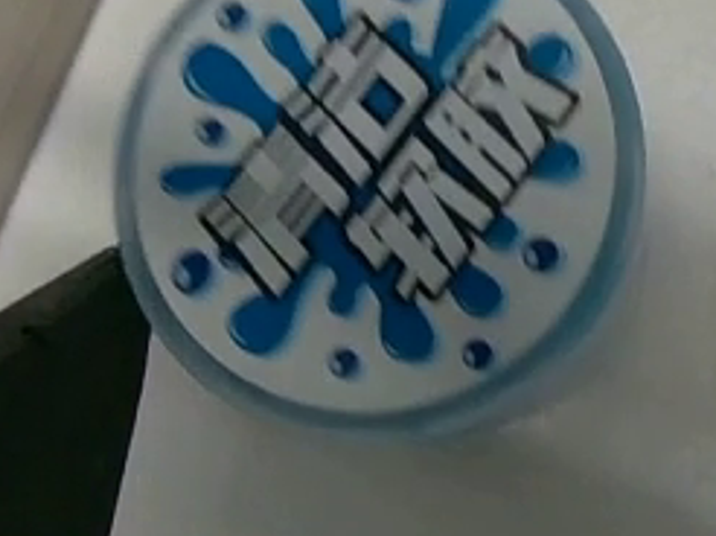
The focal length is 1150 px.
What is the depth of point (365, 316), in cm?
13.1
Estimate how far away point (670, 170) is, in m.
0.198
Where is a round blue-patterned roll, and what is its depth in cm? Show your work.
Pixel: (382, 173)
Edges: (117, 171), (641, 171)
Apparent size = 641 - 117 = 524 px
Real size ~ 6.3 cm
Depth = focal length * real size / apparent size = 1150 * 6.3 / 524 = 13.8 cm
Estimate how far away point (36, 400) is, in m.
0.111
